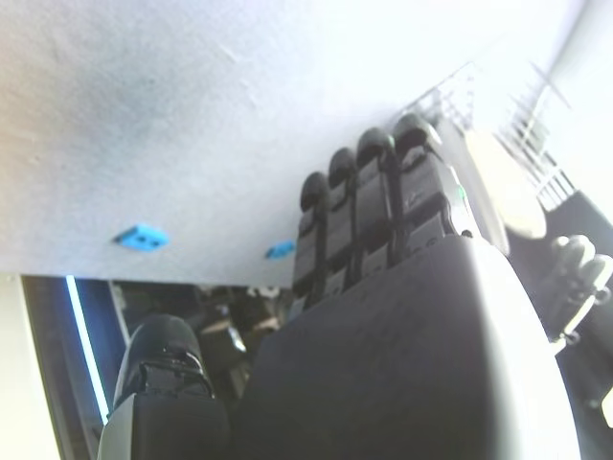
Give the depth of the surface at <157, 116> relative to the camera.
21.0 centimeters or so.
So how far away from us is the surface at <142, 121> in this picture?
20.8 centimeters.
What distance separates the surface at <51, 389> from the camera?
Close to 43.7 centimeters.
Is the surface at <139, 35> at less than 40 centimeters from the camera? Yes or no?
Yes.
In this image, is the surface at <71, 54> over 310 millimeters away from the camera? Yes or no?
No.
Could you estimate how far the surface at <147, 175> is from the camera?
That's 25.5 centimeters.
